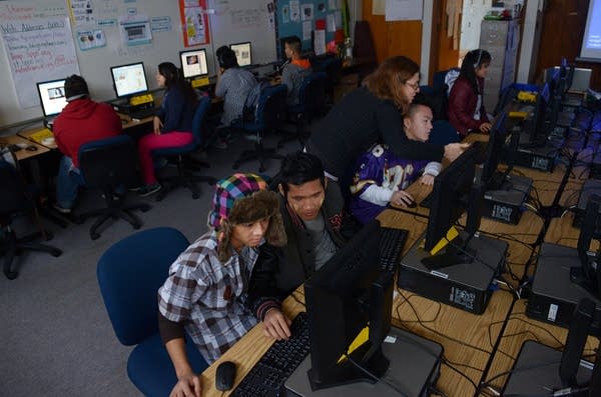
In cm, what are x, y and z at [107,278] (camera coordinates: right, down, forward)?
(-65, 27, 163)

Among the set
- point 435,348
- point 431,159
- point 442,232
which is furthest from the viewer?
point 431,159

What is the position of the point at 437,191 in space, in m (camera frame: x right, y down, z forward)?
(0.41, -0.02, 1.44)

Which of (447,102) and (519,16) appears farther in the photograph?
(519,16)

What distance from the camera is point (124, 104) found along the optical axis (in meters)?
4.38

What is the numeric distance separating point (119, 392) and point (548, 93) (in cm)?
282

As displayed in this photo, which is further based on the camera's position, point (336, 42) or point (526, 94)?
point (336, 42)

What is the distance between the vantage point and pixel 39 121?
3.96m

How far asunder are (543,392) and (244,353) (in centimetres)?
81

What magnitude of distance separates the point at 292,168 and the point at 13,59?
3.08m

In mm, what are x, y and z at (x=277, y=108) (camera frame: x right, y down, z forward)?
(-222, -890, 4742)

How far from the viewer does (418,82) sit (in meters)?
2.40

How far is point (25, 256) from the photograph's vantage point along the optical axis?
3309 millimetres

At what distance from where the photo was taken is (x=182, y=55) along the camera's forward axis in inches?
188

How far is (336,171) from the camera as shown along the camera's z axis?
2.46 meters

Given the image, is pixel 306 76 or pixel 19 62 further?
pixel 306 76

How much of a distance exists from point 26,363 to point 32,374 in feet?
0.34

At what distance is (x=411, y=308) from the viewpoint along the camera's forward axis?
63.1 inches

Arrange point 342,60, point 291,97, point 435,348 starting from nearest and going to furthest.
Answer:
point 435,348 → point 291,97 → point 342,60

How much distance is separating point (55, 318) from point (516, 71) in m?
5.63

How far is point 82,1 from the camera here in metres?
3.97

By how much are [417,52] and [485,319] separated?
228 inches

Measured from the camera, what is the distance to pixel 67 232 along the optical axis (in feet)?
11.8
